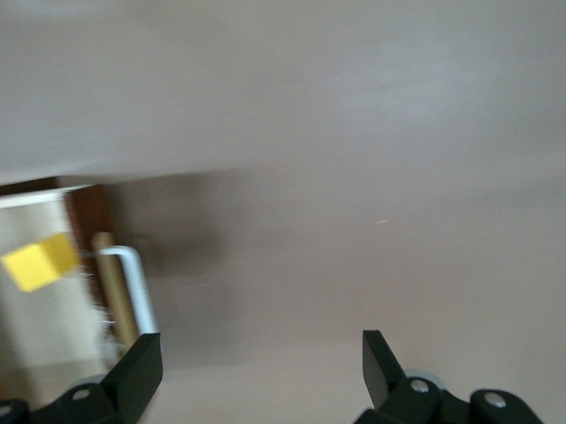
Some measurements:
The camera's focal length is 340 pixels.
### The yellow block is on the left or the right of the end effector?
left

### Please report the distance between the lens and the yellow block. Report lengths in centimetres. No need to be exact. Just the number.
39

